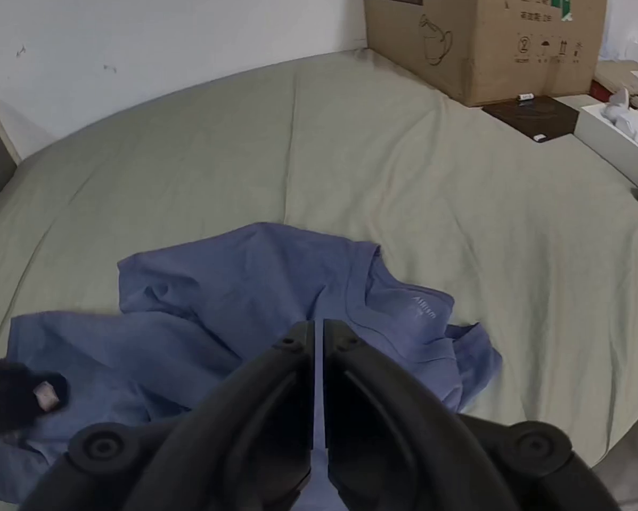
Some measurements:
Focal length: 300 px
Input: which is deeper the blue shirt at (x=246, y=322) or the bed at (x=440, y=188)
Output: The bed
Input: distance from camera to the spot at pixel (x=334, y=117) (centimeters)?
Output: Approx. 55.3 centimeters
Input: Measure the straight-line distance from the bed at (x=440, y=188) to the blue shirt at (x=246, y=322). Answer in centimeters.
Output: Approx. 30.2 centimeters
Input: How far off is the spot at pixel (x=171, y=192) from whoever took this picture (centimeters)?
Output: Approx. 46.1 centimeters
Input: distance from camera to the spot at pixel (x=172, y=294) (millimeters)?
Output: Approx. 318 millimeters
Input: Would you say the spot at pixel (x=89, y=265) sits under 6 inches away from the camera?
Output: No
